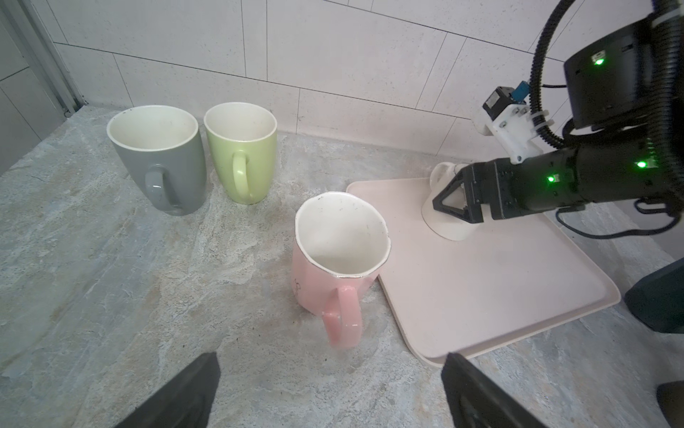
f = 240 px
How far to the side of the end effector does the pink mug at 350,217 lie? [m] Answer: 0.018 meters right
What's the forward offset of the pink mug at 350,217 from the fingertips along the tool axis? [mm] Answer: 152 millimeters
